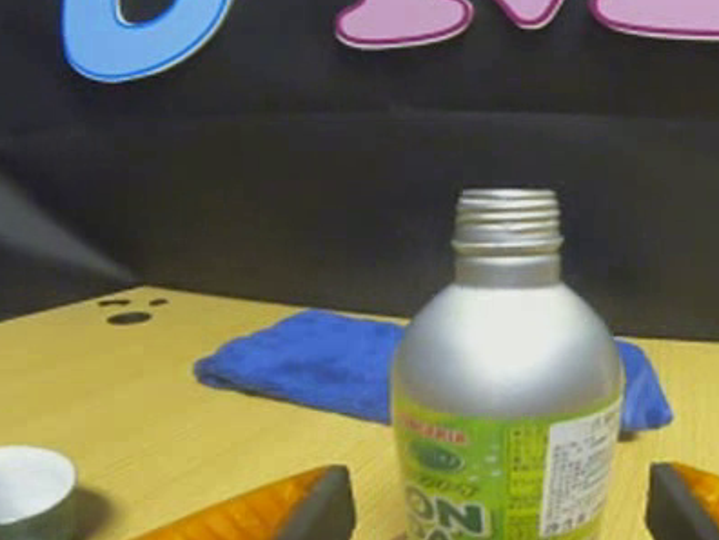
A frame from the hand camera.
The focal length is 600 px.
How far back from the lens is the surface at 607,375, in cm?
15.7 centimeters.
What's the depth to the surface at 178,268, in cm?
76.5 centimeters.
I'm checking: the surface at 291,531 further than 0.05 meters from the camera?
Yes.
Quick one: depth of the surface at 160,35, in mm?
637 millimeters.
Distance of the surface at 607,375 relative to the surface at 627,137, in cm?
35.4 centimeters.
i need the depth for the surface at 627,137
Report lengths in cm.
43.9 centimeters.
